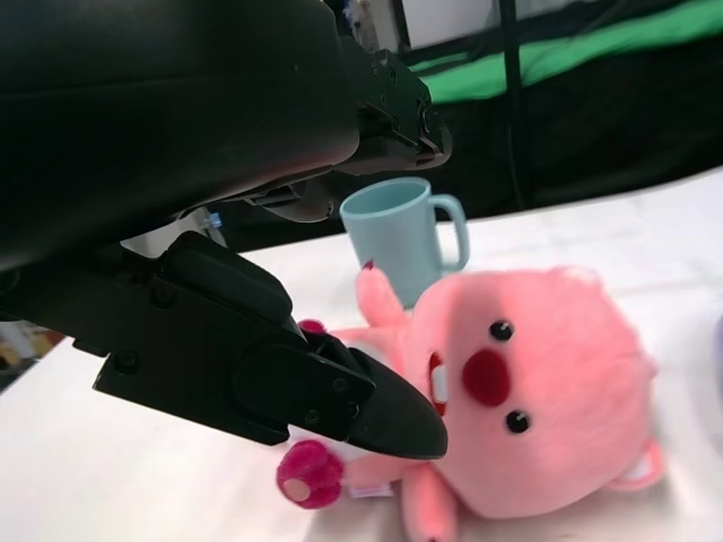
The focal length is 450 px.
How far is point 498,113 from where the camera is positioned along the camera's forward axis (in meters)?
0.824

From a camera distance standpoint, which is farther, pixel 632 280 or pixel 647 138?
pixel 647 138

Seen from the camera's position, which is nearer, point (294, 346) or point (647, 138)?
point (294, 346)

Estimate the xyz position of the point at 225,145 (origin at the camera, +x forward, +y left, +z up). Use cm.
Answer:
(6.6, 2.1, 1.9)

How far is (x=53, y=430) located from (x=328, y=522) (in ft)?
0.949

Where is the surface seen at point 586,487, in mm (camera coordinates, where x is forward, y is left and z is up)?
(187, -93, -91)

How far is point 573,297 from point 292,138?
168mm

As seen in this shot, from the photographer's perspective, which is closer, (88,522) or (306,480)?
(306,480)

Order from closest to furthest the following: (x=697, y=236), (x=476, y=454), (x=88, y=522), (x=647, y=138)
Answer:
(x=476, y=454) < (x=88, y=522) < (x=697, y=236) < (x=647, y=138)

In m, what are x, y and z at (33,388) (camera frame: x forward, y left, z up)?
(0.459, 0.346, -0.122)

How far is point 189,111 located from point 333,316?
36.9 cm

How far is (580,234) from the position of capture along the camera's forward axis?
16.88 inches

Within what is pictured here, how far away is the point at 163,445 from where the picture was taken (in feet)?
1.089

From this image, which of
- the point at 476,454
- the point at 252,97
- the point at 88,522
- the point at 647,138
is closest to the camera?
the point at 252,97

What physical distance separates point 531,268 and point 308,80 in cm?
36.4

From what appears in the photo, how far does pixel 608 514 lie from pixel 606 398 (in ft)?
0.217

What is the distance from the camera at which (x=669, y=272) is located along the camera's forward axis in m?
0.345

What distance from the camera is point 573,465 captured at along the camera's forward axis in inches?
7.21

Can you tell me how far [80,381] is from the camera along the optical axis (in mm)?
446

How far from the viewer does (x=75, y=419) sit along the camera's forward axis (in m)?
0.393

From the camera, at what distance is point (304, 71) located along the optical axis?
7.6 cm

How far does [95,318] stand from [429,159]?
0.101 meters

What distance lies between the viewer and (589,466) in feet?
0.605
